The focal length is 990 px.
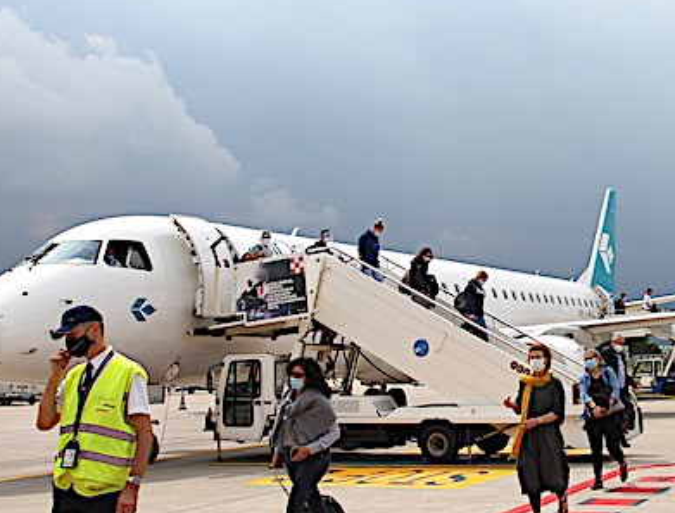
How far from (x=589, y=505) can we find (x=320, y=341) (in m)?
7.74

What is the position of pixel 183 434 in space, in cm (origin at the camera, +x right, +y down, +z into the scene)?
(-385, 449, 2526)

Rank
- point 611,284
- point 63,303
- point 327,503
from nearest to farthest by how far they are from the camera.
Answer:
point 327,503
point 63,303
point 611,284

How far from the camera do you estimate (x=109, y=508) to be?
5.42 meters

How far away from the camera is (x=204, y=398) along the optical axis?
54706 mm

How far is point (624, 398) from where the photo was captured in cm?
1310

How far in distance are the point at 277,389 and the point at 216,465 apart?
5.70 feet

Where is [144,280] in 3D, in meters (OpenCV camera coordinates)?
(-3.09, 0.40, 16.21)

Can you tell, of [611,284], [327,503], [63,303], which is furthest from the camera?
[611,284]

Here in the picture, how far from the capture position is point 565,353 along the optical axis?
698 inches

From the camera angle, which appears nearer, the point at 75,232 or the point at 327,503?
the point at 327,503

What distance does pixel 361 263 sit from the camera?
16.5 meters

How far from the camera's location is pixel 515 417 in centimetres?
1464

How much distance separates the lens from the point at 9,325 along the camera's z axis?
1430cm

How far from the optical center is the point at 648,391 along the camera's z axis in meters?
43.6

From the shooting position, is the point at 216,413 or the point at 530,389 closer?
the point at 530,389

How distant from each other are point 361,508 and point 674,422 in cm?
1441

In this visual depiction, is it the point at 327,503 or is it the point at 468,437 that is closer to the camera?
the point at 327,503

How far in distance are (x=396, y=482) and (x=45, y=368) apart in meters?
5.40

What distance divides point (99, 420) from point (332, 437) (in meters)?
3.10

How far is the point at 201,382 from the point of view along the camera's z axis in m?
18.7

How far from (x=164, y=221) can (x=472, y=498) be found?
833 cm

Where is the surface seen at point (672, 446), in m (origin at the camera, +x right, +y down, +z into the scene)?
(5.80, 3.30, 16.64)
